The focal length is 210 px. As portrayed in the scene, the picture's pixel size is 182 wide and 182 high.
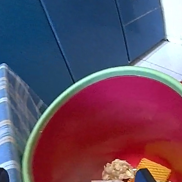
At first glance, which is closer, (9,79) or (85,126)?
(85,126)

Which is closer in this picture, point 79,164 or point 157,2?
point 79,164

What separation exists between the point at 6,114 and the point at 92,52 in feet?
2.449

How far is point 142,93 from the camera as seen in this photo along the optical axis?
0.325 metres

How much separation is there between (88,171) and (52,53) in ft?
1.941

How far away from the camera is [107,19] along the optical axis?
986 mm

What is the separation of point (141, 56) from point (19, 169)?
1.187 m

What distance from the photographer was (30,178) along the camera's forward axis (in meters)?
0.224

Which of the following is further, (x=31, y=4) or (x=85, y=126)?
(x=31, y=4)

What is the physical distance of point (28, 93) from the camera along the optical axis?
1.651 ft

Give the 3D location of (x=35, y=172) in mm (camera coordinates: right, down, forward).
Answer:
(-72, 106, 248)

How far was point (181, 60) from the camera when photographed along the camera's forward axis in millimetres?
1169

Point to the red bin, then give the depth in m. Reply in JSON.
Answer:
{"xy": [118, 123], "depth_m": 0.382}

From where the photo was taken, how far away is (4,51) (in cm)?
73.1

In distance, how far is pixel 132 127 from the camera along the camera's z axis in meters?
0.387

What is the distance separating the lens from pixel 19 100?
1.339 ft

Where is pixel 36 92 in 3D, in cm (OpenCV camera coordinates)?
(-23.6, 0.6, 88.7)

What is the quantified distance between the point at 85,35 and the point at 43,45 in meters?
0.216
